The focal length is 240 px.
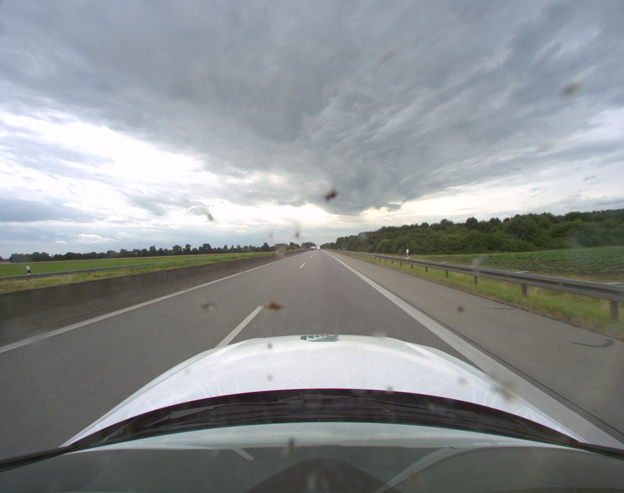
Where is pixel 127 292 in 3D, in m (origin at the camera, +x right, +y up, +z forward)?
(-5.42, -1.35, 7.04)

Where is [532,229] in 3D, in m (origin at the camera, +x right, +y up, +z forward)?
(61.84, 4.54, 64.77)

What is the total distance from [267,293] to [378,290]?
3.86m

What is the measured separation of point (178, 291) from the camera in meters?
9.08

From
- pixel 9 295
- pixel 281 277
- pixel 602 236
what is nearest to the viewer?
pixel 9 295

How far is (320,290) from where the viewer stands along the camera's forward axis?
8397mm

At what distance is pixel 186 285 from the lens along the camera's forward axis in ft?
32.0

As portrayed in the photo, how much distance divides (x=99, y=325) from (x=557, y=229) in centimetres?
10601

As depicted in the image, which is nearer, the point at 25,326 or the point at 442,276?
the point at 25,326

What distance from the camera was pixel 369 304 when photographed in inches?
244

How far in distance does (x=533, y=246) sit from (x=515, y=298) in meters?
76.3

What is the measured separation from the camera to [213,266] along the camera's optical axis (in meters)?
12.8

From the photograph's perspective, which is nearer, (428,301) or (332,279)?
(428,301)

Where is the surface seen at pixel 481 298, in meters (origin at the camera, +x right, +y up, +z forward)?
(4.79, -1.45, 6.57)

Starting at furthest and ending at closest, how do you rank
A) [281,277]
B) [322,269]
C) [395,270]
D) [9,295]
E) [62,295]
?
[322,269] > [395,270] > [281,277] > [62,295] > [9,295]

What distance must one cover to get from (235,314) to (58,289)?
387 centimetres

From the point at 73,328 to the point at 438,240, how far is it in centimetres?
7384

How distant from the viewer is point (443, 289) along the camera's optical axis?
8.00 meters

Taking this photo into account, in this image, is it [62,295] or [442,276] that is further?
[442,276]

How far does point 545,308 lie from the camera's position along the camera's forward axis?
16.6 feet

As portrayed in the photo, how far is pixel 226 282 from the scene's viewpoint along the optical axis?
11165 mm

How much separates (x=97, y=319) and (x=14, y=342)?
1.34 meters

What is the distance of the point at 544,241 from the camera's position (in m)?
63.7
